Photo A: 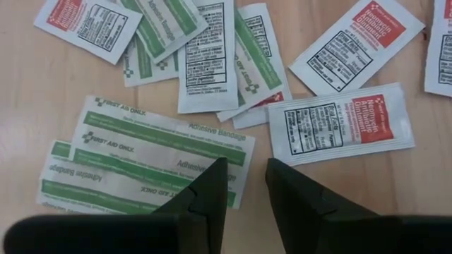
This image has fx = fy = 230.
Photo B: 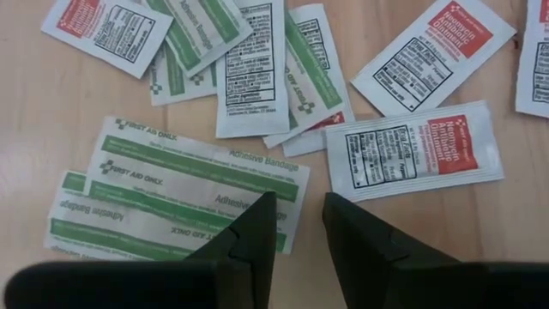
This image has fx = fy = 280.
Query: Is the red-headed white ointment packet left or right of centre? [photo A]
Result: Right.
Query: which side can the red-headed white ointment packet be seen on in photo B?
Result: Right.
